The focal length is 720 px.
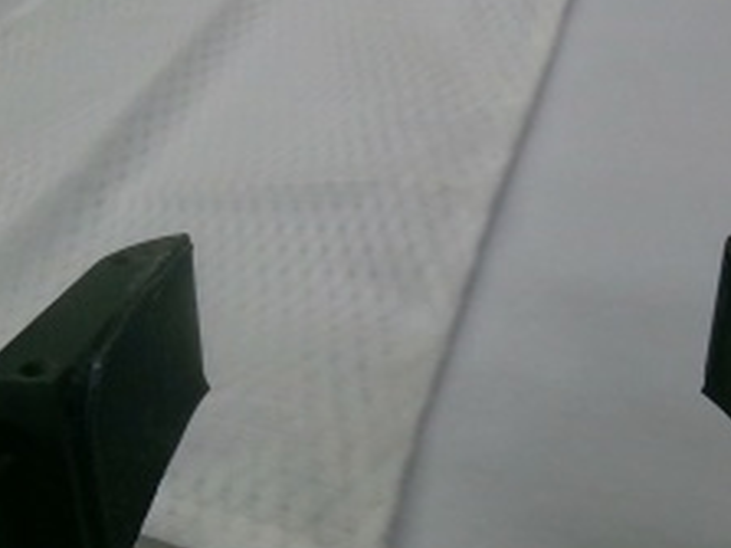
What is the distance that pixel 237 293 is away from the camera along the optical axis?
0.193 m

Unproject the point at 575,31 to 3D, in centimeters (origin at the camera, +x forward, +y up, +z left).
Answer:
(23.9, 8.4, -7.3)

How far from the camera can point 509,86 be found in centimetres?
22.6

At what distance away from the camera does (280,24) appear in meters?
0.288

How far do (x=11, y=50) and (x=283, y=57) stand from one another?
0.145m

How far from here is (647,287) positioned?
0.162m

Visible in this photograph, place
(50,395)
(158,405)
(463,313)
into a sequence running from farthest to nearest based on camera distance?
(463,313) > (158,405) > (50,395)

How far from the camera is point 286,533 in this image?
0.144 meters

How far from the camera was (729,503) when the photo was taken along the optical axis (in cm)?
12.8

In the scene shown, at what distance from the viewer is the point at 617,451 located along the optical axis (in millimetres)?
140

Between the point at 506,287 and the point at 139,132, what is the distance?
5.98 inches

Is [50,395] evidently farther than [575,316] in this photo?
No

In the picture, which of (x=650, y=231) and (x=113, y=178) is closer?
(x=650, y=231)

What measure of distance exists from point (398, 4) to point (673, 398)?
194 mm

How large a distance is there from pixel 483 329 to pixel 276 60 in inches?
5.91

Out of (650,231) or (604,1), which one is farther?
(604,1)

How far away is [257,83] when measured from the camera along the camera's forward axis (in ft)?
0.858

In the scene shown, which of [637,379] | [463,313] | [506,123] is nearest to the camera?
[637,379]

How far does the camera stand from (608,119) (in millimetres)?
206

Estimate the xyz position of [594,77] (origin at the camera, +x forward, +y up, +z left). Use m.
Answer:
(0.220, 0.063, -0.073)

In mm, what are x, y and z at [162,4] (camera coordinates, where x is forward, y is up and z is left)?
(327, 122, 92)

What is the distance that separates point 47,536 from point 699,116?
0.191 metres
